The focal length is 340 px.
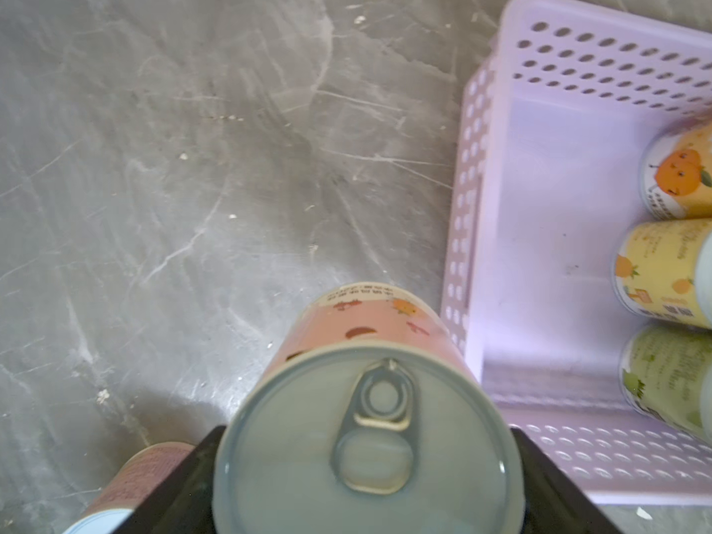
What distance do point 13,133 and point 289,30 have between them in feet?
0.634

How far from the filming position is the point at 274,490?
84 millimetres

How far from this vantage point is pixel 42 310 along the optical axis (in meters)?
0.226

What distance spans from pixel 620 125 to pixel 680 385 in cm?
19.1

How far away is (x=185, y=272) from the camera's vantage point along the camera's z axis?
23.5 centimetres

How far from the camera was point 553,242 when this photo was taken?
0.267 metres

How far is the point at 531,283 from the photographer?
0.875 ft

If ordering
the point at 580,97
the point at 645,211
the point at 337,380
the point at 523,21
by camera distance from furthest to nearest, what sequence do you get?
1. the point at 645,211
2. the point at 580,97
3. the point at 523,21
4. the point at 337,380

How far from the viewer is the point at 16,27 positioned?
216 millimetres

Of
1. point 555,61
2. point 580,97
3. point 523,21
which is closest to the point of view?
point 523,21

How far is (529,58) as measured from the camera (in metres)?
0.216

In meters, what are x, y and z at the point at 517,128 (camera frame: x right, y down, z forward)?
(0.128, -0.103, 0.259)

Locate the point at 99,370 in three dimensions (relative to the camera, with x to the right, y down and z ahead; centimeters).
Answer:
(-17.5, 6.5, 23.2)

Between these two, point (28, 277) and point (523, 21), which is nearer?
point (523, 21)

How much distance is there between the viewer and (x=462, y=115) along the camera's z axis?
0.249m

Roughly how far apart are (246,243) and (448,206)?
0.503 feet

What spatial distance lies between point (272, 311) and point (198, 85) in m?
0.157

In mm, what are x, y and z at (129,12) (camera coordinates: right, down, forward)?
(-153, -161, 223)

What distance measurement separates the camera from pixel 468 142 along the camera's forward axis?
0.230m

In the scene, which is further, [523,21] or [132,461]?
[132,461]

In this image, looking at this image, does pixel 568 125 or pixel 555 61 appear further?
pixel 568 125

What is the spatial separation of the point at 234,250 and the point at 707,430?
1.115ft

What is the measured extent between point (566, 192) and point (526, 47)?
0.374 ft
